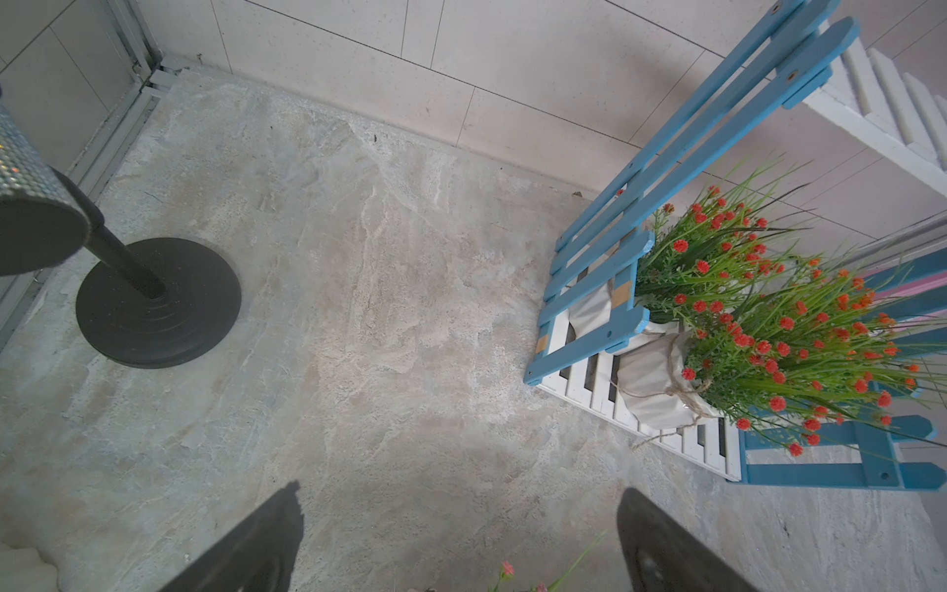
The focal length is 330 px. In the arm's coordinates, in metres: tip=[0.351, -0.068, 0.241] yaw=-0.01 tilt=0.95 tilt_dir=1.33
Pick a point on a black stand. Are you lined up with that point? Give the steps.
Black stand: at (159, 297)
Going straight down, the gripper lands at: (384, 482)
Error right in the picture ≈ -0.202 m
Error up in the picture ≈ 0.135 m
Picture right, in the arm's axes = (cos(yaw), sin(yaw)) = (cos(-0.01), sin(-0.01)) = (1.000, -0.010)
Picture up, in the arm's axes = (-sin(yaw), cos(yaw)) = (0.010, 1.000)
Move = error right * picture right + error up * picture up = -0.202 * (1.000, -0.010) + 0.135 * (0.010, 1.000) = (-0.201, 0.137) m
New position = tip + move = (0.351, -0.068) + (-0.201, 0.137) = (0.150, 0.069) m
Distance to move = sqrt((-0.201)^2 + 0.137^2) = 0.243 m
Lined up (within 0.02 m)? 0.243 >= 0.02, so no
